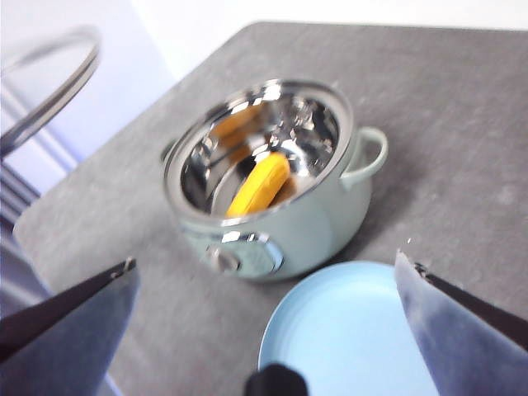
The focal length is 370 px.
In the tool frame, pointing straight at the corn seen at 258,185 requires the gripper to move down.
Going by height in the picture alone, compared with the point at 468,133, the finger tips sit lower.
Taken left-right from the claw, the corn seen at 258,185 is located 1.4 cm left.
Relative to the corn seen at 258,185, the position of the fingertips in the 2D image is lower.
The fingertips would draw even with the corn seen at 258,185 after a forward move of 32.5 cm.
